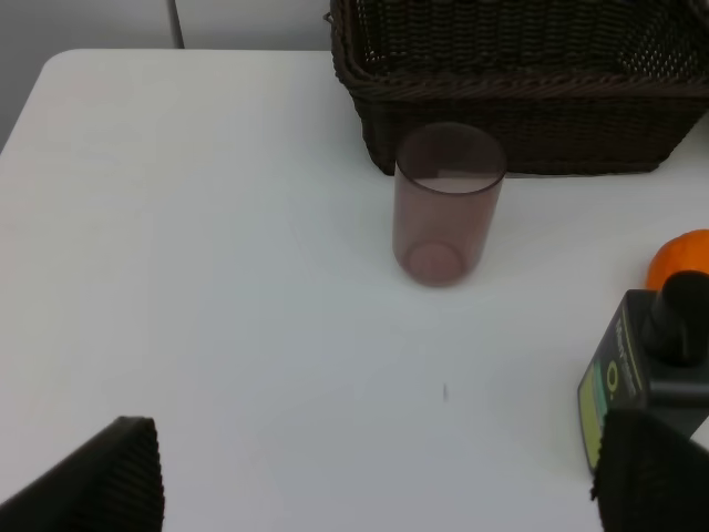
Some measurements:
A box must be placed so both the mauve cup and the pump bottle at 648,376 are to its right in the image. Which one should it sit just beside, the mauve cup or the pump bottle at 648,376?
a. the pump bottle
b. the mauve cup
b
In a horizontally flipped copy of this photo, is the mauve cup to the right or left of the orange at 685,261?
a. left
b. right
b
